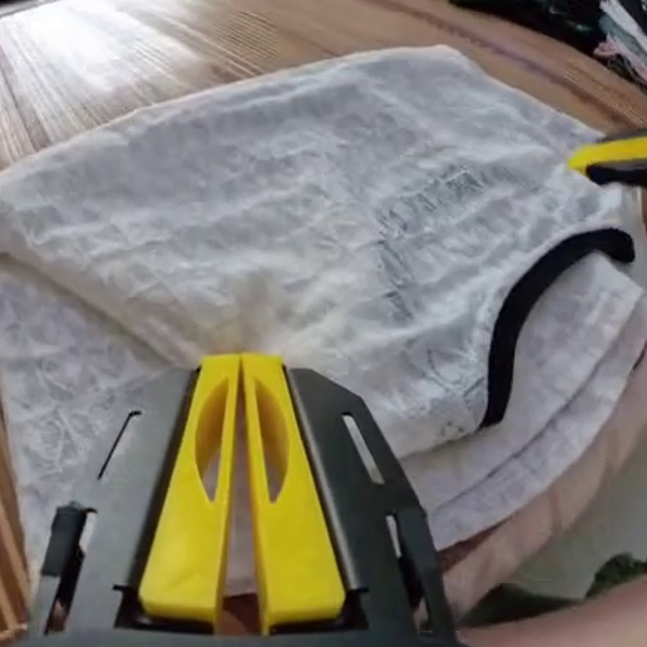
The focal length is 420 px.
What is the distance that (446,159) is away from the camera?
15.54 inches

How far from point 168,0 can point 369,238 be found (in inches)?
34.53

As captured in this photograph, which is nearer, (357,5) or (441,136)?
(441,136)

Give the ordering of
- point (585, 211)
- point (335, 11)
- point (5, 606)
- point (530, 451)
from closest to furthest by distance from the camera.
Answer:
point (5, 606) → point (530, 451) → point (585, 211) → point (335, 11)

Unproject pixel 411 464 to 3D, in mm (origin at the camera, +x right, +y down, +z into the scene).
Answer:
(50, 76, 223)

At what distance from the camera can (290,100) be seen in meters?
0.397

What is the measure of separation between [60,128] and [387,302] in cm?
43.0

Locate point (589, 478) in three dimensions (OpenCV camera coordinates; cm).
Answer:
(18.9, 10.0, 25.2)

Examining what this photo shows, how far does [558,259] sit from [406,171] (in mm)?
151

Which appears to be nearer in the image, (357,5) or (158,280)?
(158,280)

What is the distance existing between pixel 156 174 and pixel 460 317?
0.833 ft

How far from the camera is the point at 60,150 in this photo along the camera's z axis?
0.296 metres

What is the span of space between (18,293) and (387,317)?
10.01 inches

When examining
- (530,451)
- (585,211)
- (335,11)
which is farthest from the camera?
(335,11)

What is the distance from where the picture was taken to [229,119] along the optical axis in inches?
14.28

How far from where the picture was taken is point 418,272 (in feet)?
0.962

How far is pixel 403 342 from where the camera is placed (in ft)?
0.812

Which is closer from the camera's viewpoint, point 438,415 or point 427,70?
point 438,415

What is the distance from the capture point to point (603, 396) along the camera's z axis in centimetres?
26.8

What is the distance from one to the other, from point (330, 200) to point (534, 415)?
0.693 ft

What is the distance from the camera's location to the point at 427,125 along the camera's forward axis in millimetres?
427

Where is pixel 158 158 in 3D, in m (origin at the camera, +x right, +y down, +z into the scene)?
(-0.133, -0.142, 0.321)

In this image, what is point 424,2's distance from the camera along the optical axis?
0.852 m
